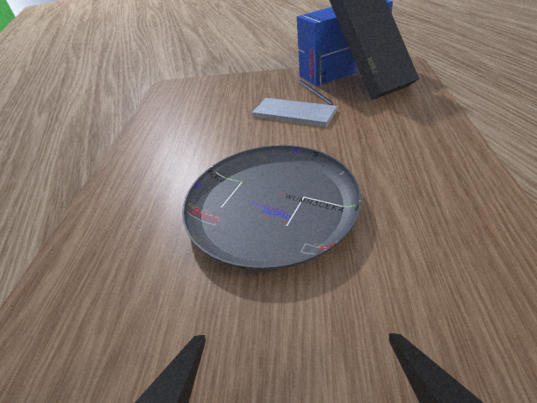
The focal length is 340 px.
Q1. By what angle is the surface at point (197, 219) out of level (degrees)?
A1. 21°

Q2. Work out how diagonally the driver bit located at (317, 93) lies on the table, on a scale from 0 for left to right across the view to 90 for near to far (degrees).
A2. 65°

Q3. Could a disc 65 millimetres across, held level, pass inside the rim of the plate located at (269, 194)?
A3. yes

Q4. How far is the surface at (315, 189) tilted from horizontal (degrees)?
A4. 0°

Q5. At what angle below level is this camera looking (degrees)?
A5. 42°

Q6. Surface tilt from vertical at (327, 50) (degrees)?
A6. 0°

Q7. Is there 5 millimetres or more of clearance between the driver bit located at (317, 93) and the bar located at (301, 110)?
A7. yes

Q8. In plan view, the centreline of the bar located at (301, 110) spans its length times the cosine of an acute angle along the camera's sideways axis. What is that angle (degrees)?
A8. 25°

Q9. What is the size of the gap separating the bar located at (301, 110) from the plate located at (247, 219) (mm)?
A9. 57 millimetres

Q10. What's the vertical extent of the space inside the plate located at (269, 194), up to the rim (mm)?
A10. 10 millimetres

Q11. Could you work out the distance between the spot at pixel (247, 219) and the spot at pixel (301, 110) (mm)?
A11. 162 millimetres

